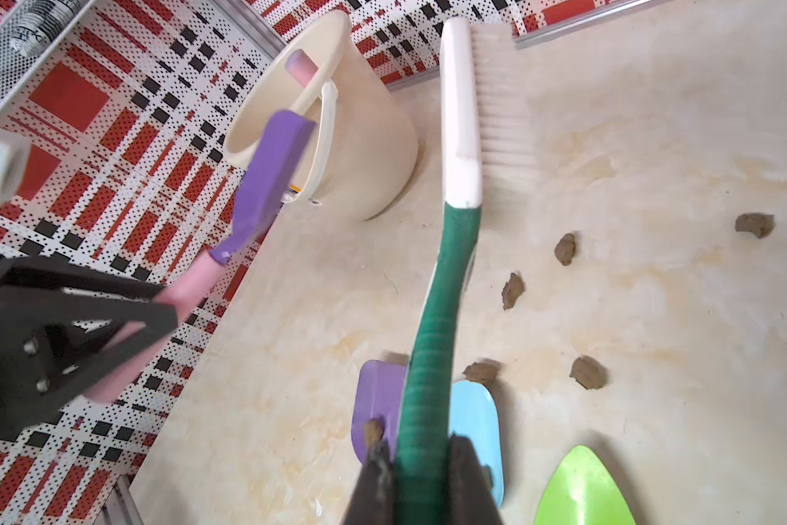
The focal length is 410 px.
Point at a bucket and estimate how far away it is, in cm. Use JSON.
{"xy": [353, 172], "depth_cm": 49.4}
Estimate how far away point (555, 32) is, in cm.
52.9
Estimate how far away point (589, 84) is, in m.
0.439
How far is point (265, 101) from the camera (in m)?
0.576
